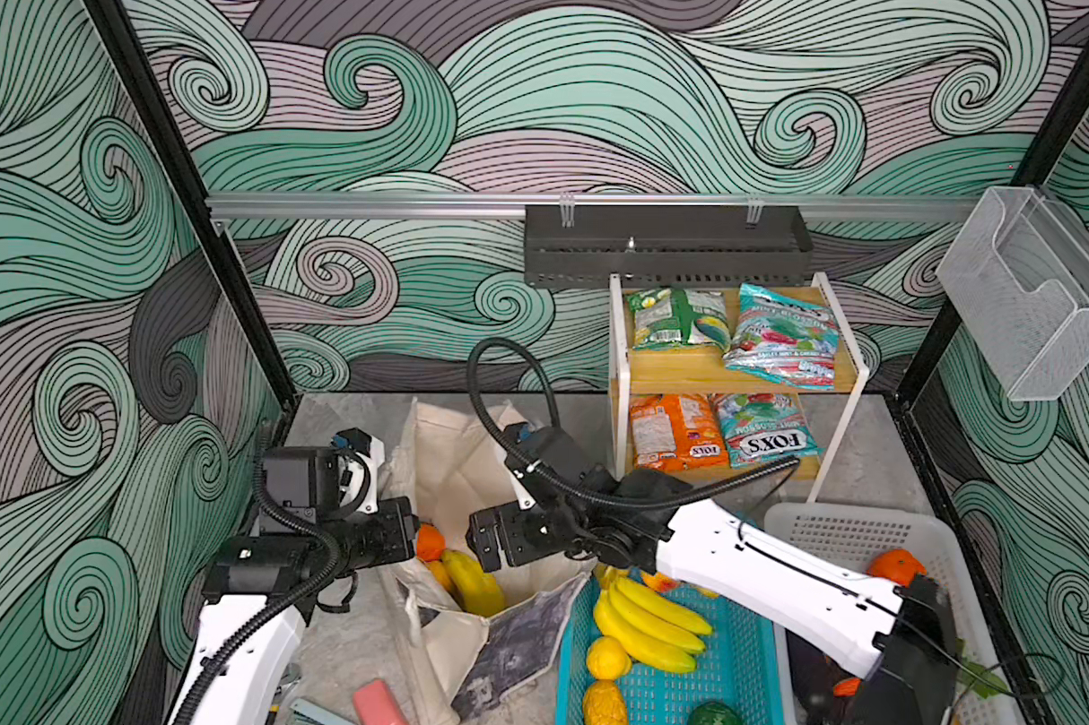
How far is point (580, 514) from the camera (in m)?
0.59
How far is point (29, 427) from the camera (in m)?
0.68
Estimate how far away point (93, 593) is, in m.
0.78
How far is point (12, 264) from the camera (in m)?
0.66
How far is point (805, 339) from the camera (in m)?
0.79
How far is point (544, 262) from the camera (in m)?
0.90
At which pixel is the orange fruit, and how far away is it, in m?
(430, 548), 0.962 m
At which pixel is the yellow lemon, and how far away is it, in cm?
(607, 660), 86.0 cm
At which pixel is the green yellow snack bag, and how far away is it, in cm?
(671, 315), 80.0 cm
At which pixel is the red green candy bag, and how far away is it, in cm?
(779, 339), 78.1 cm
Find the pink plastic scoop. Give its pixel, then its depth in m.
(387, 721), 0.830 m
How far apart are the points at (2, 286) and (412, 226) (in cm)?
52.4
